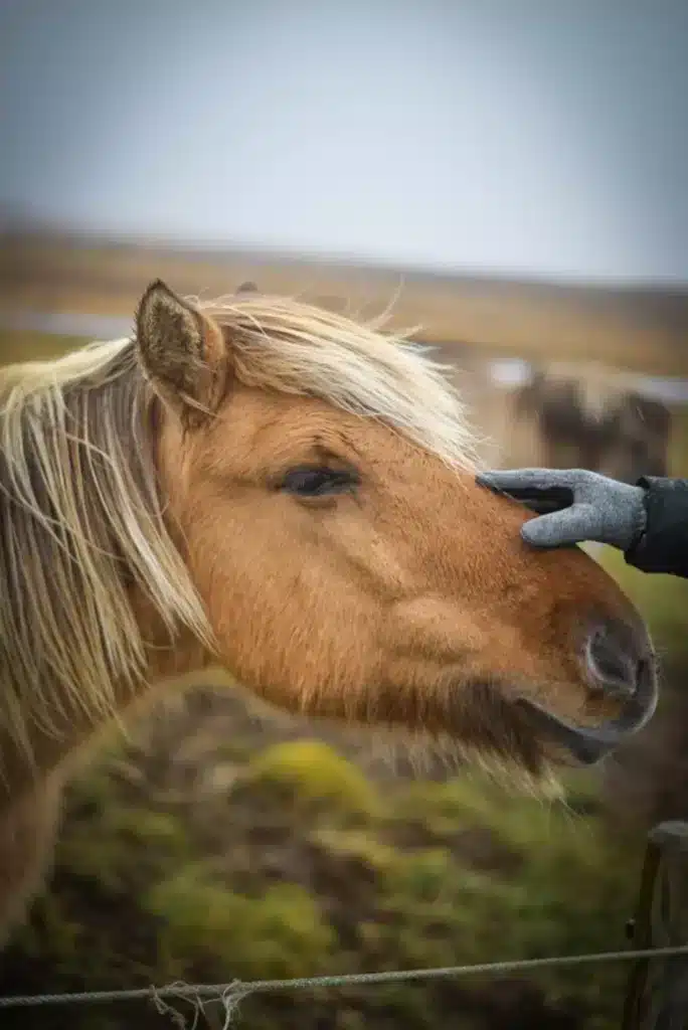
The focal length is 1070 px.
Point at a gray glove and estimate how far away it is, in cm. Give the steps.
Location: (572, 506)
Edges: (476, 479), (643, 522)
Size in pixels = sqrt((643 - 476)^2 + (522 - 479)^2) = 172 px
Real size ≈ 19.0 cm
Depth = focal length * real size / size in pixels = 1070 * 19.0 / 172 = 118.2 cm
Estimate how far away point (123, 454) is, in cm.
114.4
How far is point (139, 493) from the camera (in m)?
1.143
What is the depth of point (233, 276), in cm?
123.6
